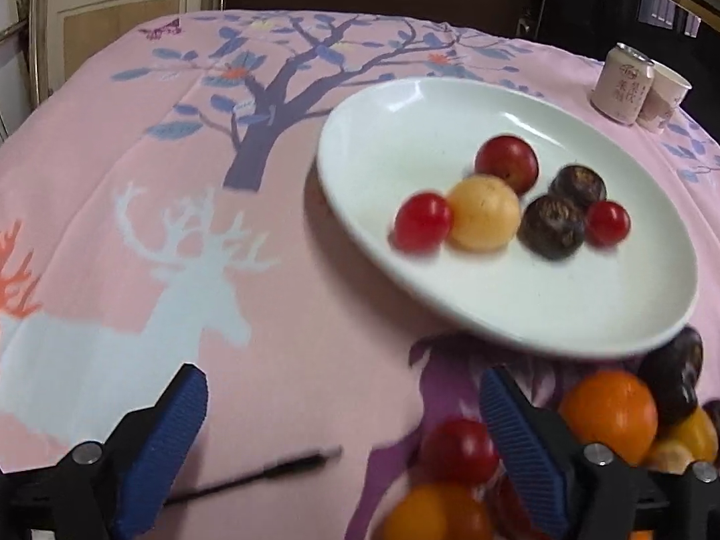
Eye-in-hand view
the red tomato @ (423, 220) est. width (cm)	3
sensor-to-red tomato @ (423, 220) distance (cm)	19
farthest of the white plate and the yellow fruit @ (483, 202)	white plate
